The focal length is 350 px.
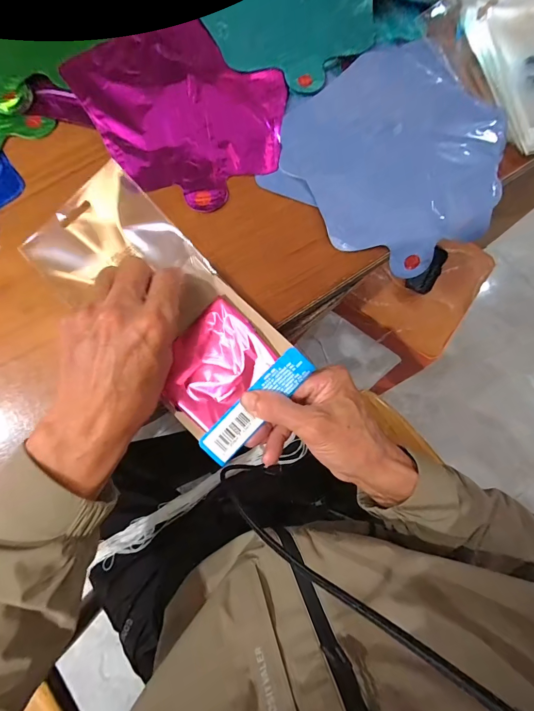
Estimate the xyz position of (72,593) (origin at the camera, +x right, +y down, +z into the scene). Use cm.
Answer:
(-12.6, 15.4, 22.7)

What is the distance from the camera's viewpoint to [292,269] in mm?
341

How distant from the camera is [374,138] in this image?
1.227 feet

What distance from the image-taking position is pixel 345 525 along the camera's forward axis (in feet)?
1.371

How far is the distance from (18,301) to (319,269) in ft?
0.930

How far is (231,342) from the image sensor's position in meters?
0.297

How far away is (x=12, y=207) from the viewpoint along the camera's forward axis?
34.3cm

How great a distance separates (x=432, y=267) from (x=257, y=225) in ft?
1.653

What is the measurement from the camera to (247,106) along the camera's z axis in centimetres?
37.2

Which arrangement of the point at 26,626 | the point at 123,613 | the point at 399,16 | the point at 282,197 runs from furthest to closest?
1. the point at 123,613
2. the point at 399,16
3. the point at 282,197
4. the point at 26,626

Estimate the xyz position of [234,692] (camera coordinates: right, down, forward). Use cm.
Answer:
(-2.0, 20.5, 21.3)

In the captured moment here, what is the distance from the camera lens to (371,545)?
0.892ft

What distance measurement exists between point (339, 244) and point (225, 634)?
329 millimetres

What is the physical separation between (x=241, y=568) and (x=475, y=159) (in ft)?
1.437

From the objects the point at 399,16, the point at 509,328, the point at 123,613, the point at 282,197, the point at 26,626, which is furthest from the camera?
the point at 509,328

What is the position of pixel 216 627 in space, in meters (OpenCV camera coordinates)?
(-0.034, 0.185, 0.239)

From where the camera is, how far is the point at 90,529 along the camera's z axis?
22.9 cm

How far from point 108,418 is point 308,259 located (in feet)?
0.742

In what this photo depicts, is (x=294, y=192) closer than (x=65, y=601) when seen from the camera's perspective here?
No

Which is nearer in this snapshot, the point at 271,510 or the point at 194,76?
the point at 194,76

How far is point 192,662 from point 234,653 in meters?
0.026

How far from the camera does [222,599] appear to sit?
0.253 metres
